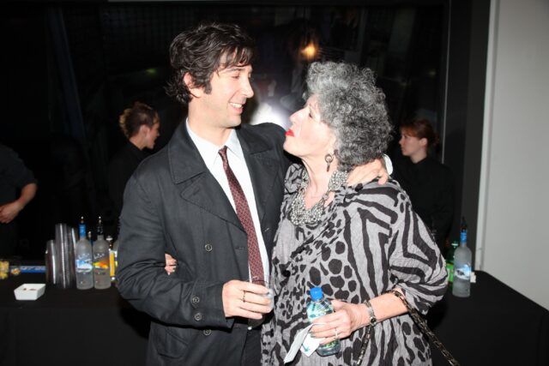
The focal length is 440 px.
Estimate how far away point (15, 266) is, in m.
3.01
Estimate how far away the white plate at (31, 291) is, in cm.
256.2
